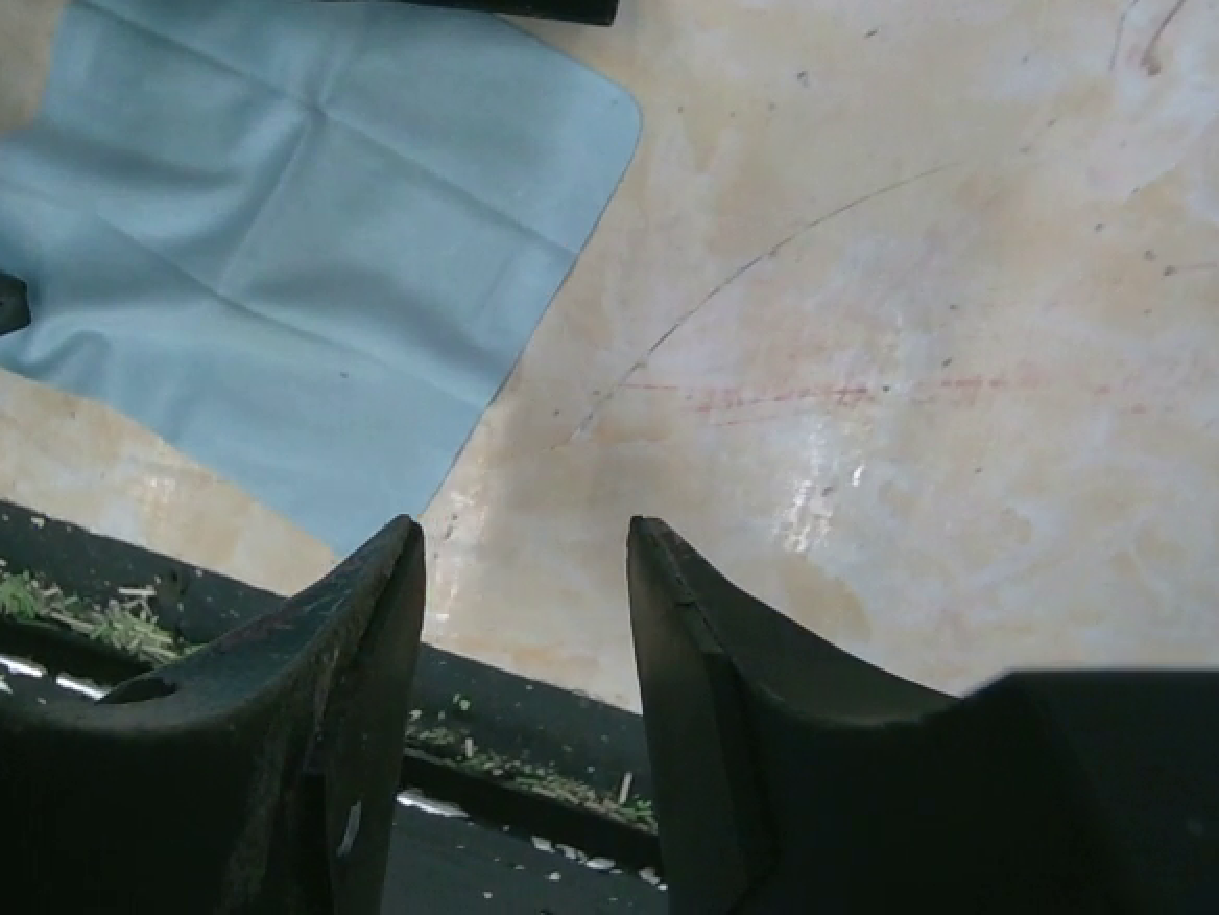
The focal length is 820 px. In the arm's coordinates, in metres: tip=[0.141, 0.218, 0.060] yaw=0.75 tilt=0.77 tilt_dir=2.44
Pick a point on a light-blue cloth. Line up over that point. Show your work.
Light-blue cloth: at (293, 224)
Spot straight below the gripper: (557, 480)
Gap right in the image ≈ -0.064 m
Gap up in the image ≈ 0.061 m
Image right, in the arm's axes = (cos(yaw), sin(yaw)) = (cos(0.75), sin(0.75)) = (0.732, 0.682)
Image up, in the arm's axes = (-sin(yaw), cos(yaw)) = (-0.682, 0.732)
Move = gap right * image right + gap up * image up = -0.064 * (0.732, 0.682) + 0.061 * (-0.682, 0.732) = (-0.088, 0.001) m
New position = tip + move = (0.141, 0.218) + (-0.088, 0.001) = (0.053, 0.219) m
Length of the move = sqrt((-0.088)^2 + 0.001^2) = 0.088 m
Lined up before the move (within 0.02 m)? 0.088 >= 0.02, so no
